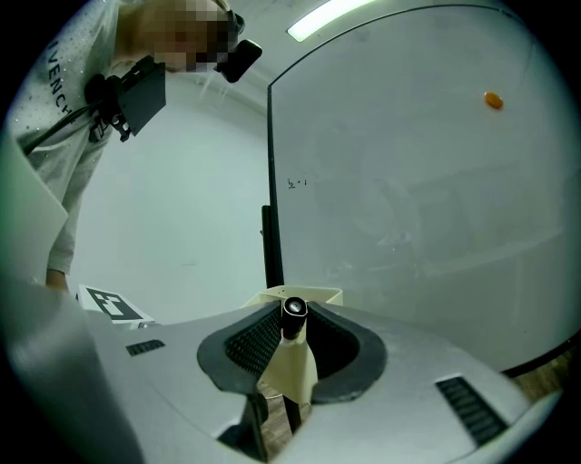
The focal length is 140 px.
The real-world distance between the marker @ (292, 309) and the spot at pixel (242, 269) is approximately 119.5 centimeters.
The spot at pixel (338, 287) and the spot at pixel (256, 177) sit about 170.0 centimeters from each other.
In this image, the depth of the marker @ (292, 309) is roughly 9.5 centimeters.
